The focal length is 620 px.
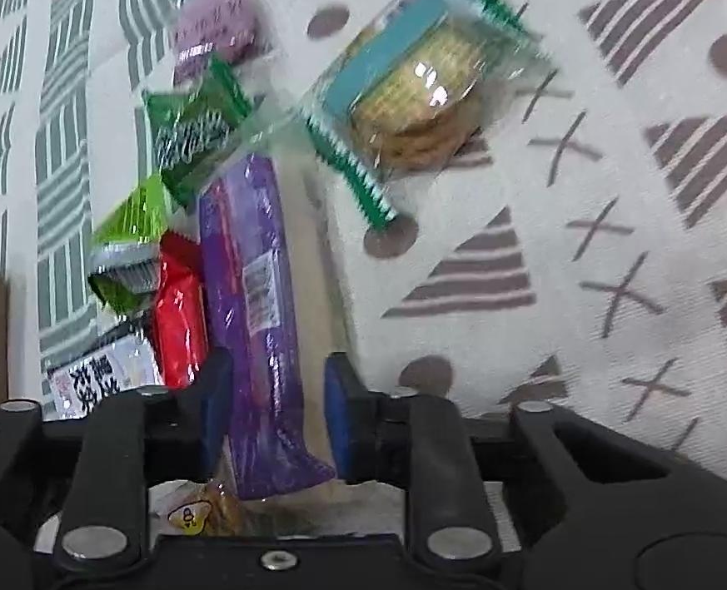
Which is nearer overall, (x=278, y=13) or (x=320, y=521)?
(x=320, y=521)

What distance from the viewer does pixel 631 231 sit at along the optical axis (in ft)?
0.517

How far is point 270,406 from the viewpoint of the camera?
143 millimetres

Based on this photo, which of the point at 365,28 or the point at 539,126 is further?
the point at 365,28

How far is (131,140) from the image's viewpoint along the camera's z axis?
0.877ft

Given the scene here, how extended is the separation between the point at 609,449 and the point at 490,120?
0.127 metres

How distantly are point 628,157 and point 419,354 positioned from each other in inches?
3.26

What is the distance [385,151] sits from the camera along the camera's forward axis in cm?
19.0

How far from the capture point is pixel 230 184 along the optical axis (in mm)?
163

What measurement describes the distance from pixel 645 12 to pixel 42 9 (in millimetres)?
380

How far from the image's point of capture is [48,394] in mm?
266

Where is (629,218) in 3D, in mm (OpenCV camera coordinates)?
(73, -19, 159)

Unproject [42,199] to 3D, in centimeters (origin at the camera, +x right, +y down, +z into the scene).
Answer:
(-17.1, -4.8, 29.8)

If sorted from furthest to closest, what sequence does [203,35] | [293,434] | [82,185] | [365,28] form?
[82,185]
[203,35]
[365,28]
[293,434]

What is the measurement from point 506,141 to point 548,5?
1.94 inches

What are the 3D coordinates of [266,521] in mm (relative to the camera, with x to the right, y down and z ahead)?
(-27, 69, 177)

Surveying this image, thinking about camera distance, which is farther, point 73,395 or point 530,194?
point 73,395

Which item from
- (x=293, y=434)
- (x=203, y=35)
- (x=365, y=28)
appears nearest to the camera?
(x=293, y=434)

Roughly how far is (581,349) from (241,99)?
144 millimetres

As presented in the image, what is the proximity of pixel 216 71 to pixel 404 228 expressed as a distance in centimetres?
9.3

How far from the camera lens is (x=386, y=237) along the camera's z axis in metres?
0.195

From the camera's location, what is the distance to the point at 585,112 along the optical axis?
0.556 feet

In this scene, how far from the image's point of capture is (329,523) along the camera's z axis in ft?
0.542
